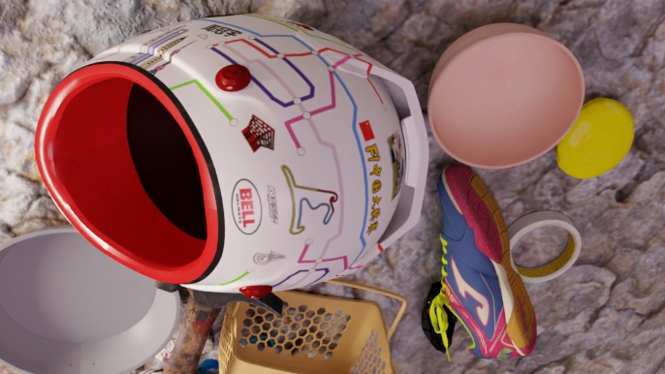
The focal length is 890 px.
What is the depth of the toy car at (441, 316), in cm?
105.0
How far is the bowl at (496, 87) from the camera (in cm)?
86.5
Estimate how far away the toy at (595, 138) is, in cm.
93.8
